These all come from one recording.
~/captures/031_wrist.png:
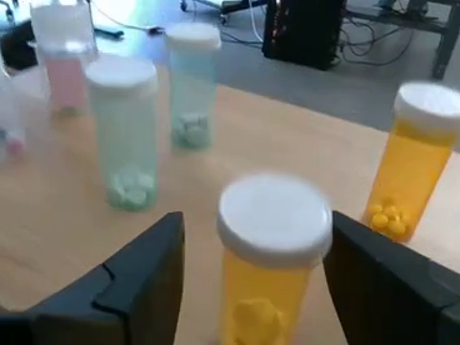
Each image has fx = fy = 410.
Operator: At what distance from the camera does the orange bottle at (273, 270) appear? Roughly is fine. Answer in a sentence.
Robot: Along the camera's viewing axis, the orange bottle at (273, 270) is 3 inches out.
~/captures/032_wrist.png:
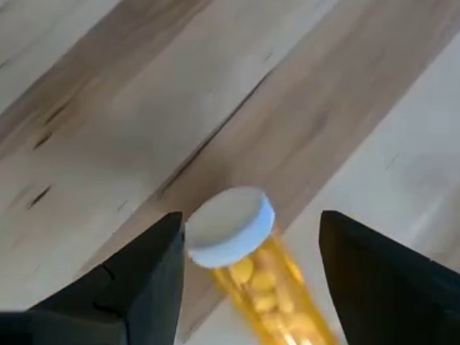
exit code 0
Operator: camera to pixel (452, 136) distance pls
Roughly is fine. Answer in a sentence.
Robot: The distance between the lens and pixel (452, 136) is 6 inches.
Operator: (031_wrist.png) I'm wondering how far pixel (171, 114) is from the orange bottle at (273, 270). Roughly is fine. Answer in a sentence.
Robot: The straight-line distance between the orange bottle at (273, 270) and pixel (171, 114) is 6 inches.
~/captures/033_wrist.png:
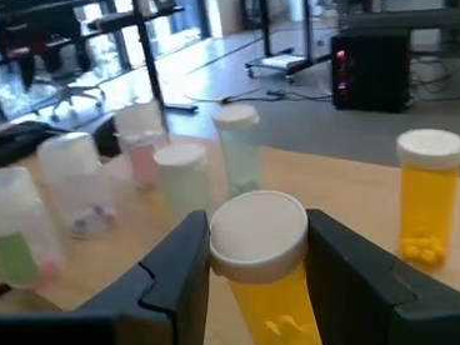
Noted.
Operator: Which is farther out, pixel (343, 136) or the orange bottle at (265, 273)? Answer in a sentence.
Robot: Between pixel (343, 136) and the orange bottle at (265, 273), the object deeper in the scene is pixel (343, 136).
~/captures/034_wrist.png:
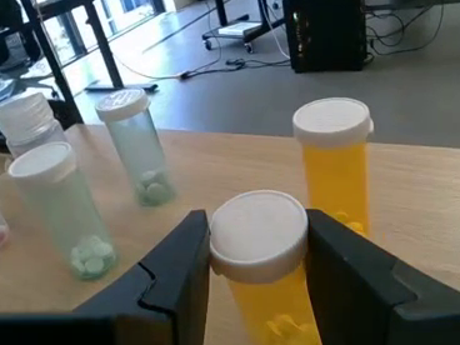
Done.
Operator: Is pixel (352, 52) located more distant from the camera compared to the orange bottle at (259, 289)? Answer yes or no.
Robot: yes
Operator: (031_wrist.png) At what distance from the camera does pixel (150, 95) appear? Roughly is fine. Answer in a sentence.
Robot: Measured from the camera, pixel (150, 95) is 6 inches away.
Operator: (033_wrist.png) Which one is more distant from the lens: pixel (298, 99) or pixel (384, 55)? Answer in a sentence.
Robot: Between pixel (298, 99) and pixel (384, 55), the more distant from the lens is pixel (298, 99).
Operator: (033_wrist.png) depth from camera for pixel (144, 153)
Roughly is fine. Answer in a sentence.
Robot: Pixel (144, 153) has a depth from the camera of 11 inches.
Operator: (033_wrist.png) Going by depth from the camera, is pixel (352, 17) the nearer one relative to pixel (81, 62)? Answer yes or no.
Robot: yes
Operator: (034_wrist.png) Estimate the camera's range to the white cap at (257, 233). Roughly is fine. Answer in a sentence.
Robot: The distance between the lens and the white cap at (257, 233) is 4 inches.
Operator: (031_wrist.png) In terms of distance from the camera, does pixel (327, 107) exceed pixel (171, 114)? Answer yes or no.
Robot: yes
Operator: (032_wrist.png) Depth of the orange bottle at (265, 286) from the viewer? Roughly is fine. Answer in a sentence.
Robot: The photo places the orange bottle at (265, 286) at a depth of 5 inches.
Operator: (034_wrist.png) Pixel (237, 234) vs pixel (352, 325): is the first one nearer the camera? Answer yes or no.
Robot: no
